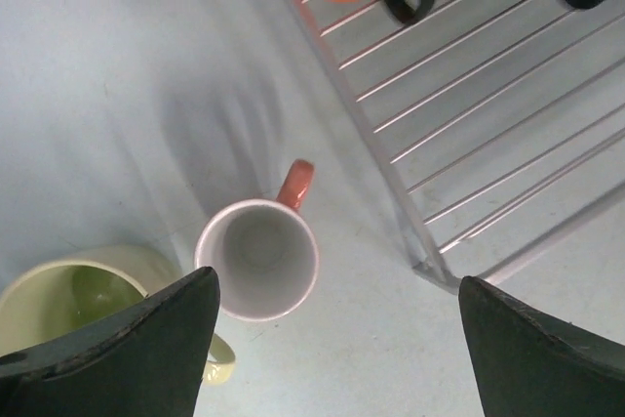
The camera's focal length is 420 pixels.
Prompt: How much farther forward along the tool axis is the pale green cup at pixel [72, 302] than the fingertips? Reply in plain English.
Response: In the gripper's forward direction, the gap from the tips to the pale green cup at pixel [72, 302] measures 2.7 in.

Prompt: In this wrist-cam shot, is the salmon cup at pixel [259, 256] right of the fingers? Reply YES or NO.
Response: NO.

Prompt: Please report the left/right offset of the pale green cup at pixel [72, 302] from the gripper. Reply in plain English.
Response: The left/right displacement of the pale green cup at pixel [72, 302] relative to the tool tip is 7.3 in to the left.

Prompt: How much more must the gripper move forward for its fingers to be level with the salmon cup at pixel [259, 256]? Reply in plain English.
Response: Projected onto the approach axis, the distance from the fingertips to the salmon cup at pixel [259, 256] comes to 4.3 in.

